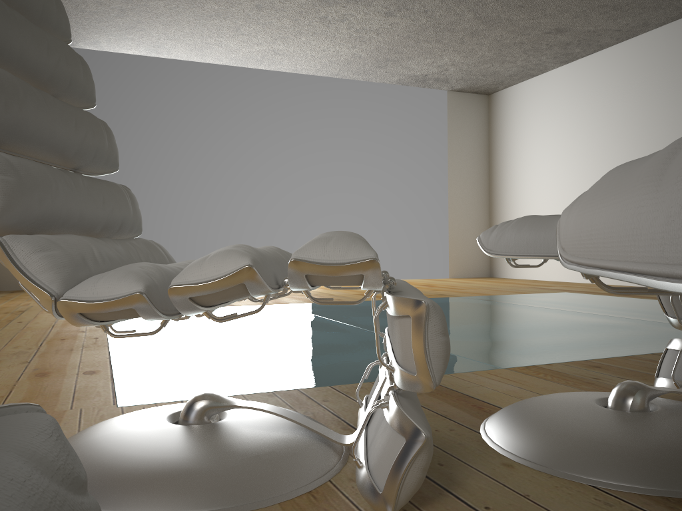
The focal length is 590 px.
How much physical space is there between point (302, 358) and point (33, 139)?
122 cm

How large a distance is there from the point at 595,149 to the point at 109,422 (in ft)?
20.2

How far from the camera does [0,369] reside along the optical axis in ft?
6.07

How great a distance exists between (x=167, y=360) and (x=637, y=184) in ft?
6.10

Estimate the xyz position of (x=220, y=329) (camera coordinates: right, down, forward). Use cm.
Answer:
(-57, 43, 278)

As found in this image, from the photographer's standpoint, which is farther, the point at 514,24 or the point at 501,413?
the point at 514,24

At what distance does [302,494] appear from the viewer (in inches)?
34.8

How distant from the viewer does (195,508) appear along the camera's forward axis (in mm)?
817

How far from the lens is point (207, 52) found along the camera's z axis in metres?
6.18

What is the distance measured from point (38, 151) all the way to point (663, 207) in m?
1.06

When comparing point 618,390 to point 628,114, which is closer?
point 618,390

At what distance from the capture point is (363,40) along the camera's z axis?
5858mm

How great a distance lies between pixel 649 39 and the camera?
18.5ft

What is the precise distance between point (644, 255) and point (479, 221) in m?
7.74

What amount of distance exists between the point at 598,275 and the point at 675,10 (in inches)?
231

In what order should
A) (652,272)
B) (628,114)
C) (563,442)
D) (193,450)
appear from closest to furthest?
(652,272), (193,450), (563,442), (628,114)

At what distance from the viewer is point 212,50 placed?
20.1 feet

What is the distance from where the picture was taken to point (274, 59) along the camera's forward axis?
6.41m

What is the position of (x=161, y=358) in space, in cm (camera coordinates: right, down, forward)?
(-61, 41, 201)

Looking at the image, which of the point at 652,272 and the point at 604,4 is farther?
the point at 604,4

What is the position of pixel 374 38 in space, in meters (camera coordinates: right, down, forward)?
(0.33, -1.96, 5.80)

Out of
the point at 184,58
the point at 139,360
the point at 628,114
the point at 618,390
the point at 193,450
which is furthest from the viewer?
the point at 184,58

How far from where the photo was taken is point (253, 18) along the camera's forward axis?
17.3ft
